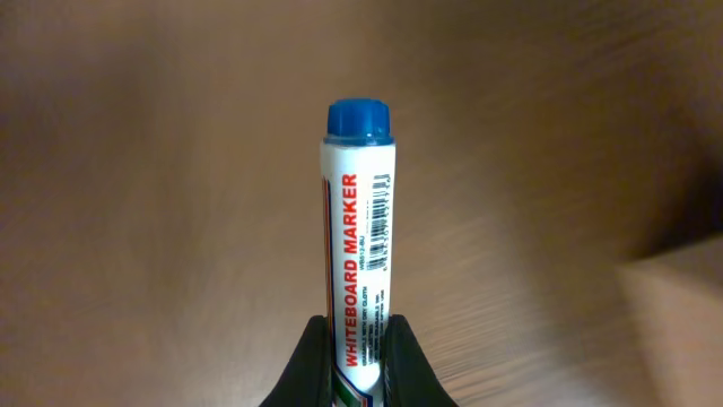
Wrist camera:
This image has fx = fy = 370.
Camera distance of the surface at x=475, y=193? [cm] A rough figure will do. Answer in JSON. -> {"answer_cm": 19}
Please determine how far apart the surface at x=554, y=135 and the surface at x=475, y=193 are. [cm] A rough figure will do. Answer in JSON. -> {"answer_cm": 5}
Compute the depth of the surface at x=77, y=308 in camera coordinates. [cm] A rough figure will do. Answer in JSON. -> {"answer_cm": 21}
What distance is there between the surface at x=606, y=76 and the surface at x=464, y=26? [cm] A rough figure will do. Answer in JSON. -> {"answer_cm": 8}
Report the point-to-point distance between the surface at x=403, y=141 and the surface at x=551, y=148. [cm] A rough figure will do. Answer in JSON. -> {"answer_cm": 8}
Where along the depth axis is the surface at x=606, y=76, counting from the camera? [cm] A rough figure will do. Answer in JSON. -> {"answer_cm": 18}
